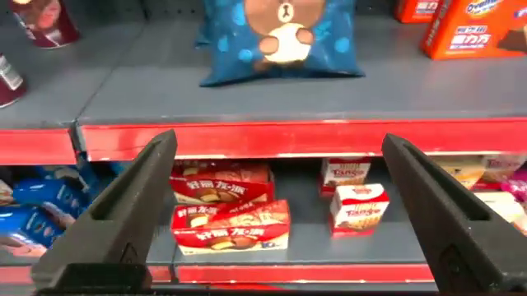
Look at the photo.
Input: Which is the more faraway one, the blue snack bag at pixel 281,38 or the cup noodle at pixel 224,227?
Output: Farther: the cup noodle
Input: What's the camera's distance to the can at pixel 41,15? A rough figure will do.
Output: Maybe 39 cm.
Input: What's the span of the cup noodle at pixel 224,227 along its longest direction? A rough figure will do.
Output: Looks like 23 cm.
